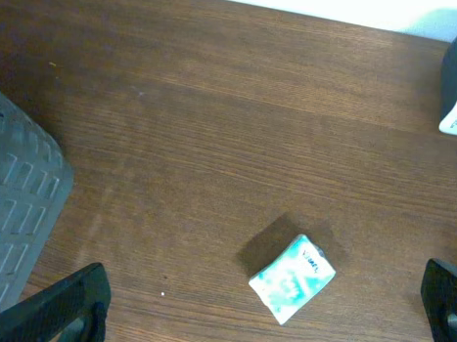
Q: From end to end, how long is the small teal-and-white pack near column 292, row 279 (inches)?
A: It comes to about 3.0 inches.
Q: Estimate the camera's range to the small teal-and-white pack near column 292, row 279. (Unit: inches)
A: Around 12.5 inches.
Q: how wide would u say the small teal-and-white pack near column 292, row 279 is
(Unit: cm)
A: Something like 5.1 centimetres.
